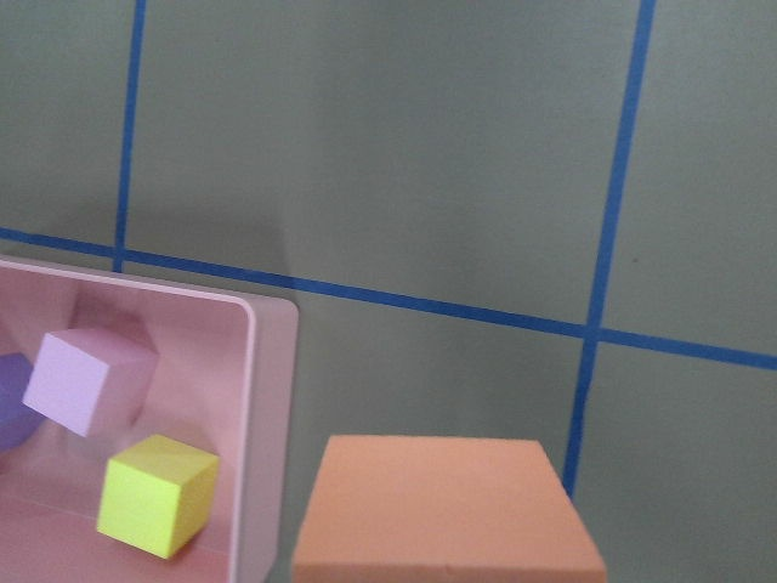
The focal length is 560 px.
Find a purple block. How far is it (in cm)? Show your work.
Pixel: (92, 373)
Edge pixels: (36, 363), (143, 399)
Span in pixels = √((143 − 36)² + (399 − 363)²) = 113 px
Actual span ≈ 8.7 cm
Distance from the camera = focal length × actual span ÷ span in pixels = 560 × 8.7 ÷ 113 = 43.1 cm
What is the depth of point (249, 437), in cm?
35.4
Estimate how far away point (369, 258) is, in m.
0.428
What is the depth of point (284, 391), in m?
0.429
